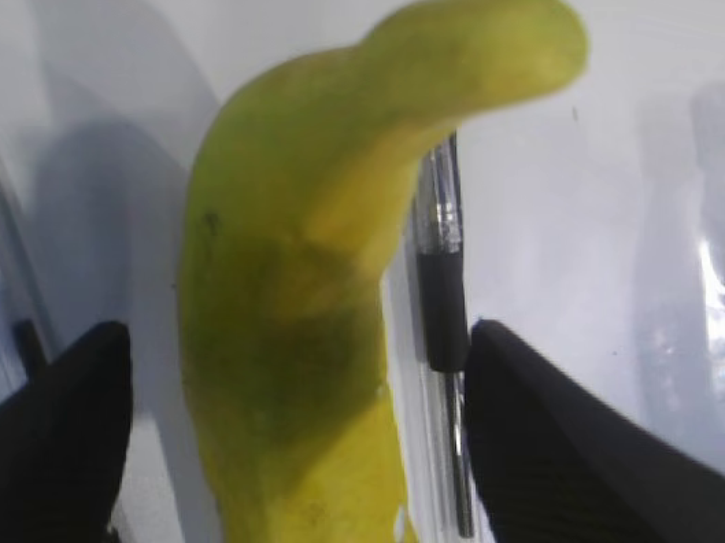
Input: Find the depth of the fruit @ (306, 169).
Output: roughly 8.6 cm
Input: Please state the horizontal and vertical adjustment that aligns the gripper's axis with the fruit @ (306, 169).
Output: right: 0.0 cm, then up: 4.5 cm
